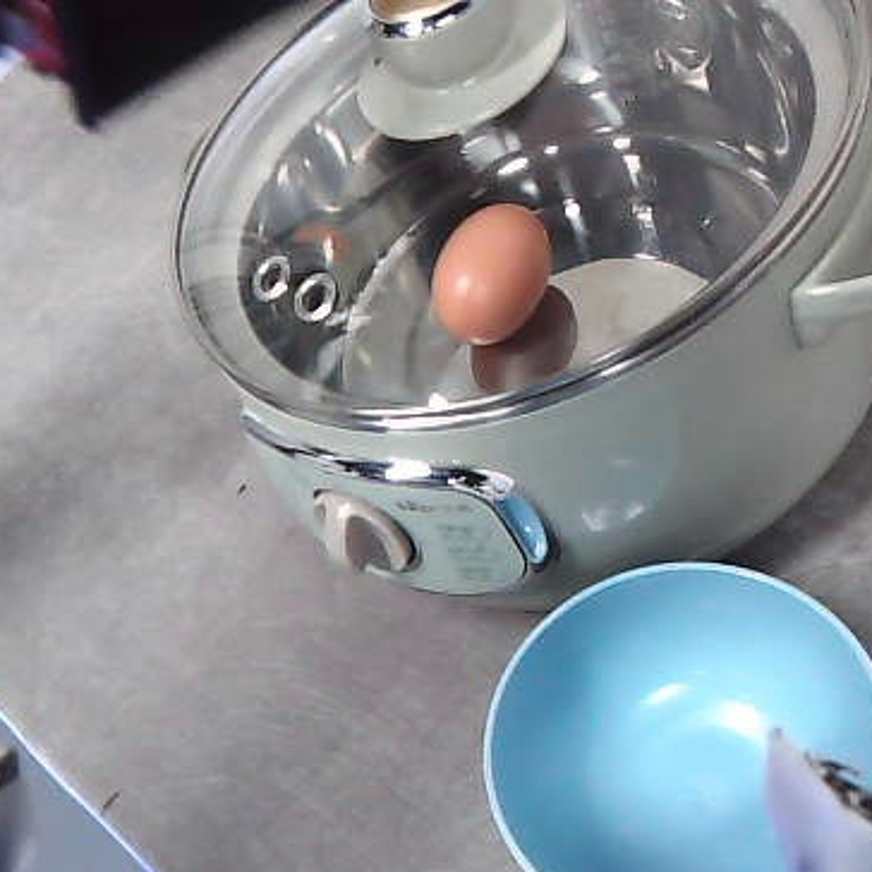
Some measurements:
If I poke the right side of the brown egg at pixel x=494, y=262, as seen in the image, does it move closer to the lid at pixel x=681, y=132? no
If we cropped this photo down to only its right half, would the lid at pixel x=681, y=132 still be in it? yes
